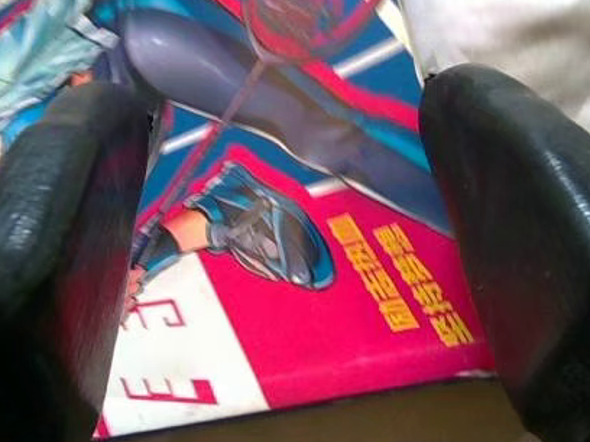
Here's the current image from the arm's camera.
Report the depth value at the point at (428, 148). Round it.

11 cm

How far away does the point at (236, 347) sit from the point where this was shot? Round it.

13 cm

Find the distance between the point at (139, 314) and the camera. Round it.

15 cm

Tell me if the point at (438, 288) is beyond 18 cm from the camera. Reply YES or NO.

NO

